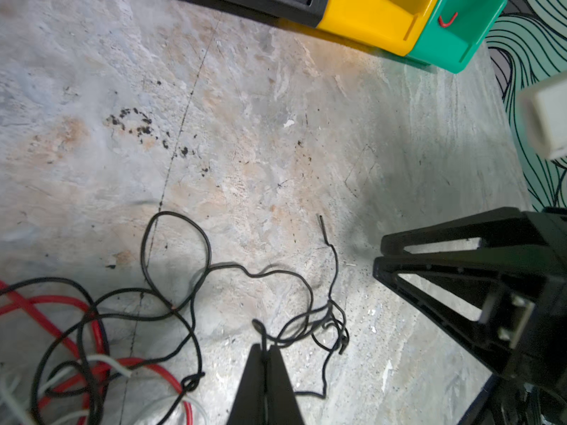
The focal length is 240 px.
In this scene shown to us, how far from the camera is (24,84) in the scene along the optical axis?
0.101 m

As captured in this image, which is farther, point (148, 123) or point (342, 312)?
point (342, 312)

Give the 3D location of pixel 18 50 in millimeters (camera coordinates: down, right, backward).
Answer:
(-71, -124, -102)

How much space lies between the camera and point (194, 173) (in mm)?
139

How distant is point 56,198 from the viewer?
3.96 inches

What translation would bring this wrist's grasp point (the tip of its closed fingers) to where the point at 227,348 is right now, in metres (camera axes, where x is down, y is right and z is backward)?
(0.020, -0.023, -0.040)

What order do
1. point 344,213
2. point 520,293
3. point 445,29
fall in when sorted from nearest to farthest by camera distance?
point 520,293 < point 344,213 < point 445,29

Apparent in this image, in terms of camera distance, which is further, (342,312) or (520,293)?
(342,312)

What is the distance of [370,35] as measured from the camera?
0.703ft

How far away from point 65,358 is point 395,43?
0.317m

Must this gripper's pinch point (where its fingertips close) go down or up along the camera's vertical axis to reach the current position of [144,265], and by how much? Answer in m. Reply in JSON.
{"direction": "up", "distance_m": 0.028}

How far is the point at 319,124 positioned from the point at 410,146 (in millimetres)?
135

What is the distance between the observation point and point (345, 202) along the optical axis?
208 millimetres

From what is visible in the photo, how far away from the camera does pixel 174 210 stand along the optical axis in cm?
12.9

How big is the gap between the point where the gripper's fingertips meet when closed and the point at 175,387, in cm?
5.5

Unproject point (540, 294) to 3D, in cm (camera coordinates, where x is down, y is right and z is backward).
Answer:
(3.4, 11.3, -11.6)

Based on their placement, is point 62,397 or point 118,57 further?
point 118,57

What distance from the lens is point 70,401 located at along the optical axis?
0.300 ft

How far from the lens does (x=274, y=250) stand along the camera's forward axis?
0.528 feet

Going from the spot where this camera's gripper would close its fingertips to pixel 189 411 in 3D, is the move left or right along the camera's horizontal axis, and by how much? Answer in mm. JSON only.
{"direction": "left", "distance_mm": 36}

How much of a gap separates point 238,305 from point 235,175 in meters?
0.076

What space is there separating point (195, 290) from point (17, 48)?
0.450 ft

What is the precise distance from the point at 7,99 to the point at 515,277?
0.246m

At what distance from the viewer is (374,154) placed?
24.4 cm

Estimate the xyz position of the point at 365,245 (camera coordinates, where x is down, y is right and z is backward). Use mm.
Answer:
(27, 70, -213)

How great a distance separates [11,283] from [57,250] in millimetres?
19

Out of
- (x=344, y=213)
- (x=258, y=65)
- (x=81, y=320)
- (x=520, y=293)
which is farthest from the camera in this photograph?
(x=344, y=213)
